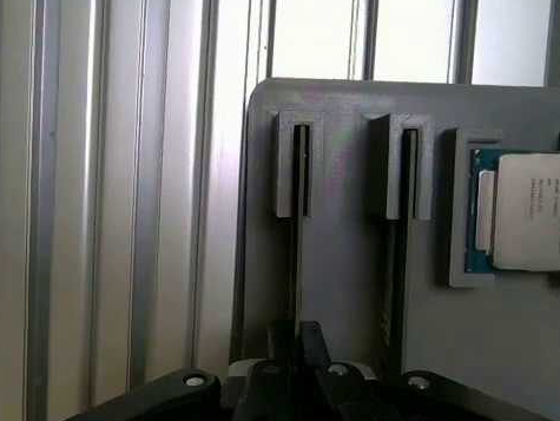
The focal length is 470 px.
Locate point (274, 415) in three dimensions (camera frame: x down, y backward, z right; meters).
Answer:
(0.039, -0.089, -0.001)

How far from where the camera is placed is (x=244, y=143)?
17.8 cm

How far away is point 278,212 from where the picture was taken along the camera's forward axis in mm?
151

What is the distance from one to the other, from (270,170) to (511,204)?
8.5 centimetres

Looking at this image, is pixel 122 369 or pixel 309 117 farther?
pixel 122 369

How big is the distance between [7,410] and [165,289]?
78 millimetres

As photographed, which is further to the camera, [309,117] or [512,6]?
[512,6]

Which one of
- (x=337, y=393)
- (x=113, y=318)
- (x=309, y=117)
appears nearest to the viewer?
(x=337, y=393)

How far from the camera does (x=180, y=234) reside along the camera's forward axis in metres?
0.178

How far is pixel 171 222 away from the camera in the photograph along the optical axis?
178 millimetres

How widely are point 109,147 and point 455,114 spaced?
0.131 metres

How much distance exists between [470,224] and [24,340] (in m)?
0.173

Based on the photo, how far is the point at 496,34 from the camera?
185 mm

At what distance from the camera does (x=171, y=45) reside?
0.568 ft

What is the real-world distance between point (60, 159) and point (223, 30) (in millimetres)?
79

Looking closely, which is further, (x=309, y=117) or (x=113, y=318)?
(x=113, y=318)

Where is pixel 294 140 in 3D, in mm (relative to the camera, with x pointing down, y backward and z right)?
(-23, -151, 4)

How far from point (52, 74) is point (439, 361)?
184 millimetres

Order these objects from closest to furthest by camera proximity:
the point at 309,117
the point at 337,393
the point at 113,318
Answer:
the point at 337,393 → the point at 309,117 → the point at 113,318

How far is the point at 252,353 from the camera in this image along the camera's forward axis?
0.178 meters

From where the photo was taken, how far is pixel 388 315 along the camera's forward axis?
170 millimetres

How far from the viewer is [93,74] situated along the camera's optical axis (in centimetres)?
17.2

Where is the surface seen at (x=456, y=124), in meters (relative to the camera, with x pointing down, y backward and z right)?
(-0.032, -0.175, 0.066)
